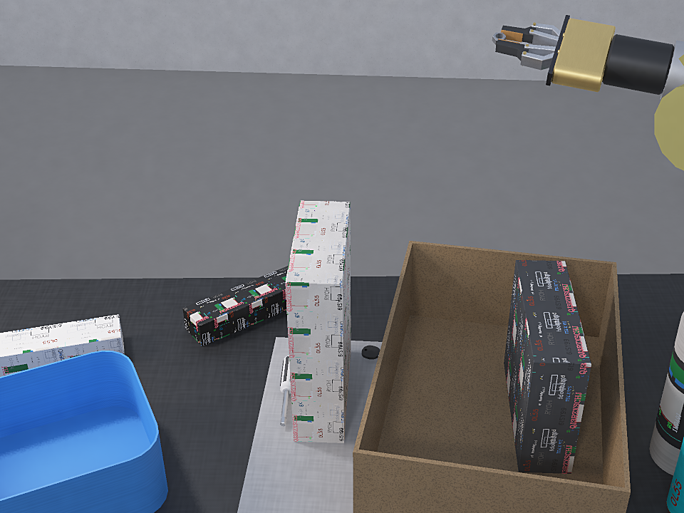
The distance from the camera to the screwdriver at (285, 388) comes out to 1143 millimeters.
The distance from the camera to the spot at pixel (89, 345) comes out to 1183 millimeters.
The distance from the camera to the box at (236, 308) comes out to 1241 millimeters.
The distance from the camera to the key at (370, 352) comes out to 1214 millimeters.
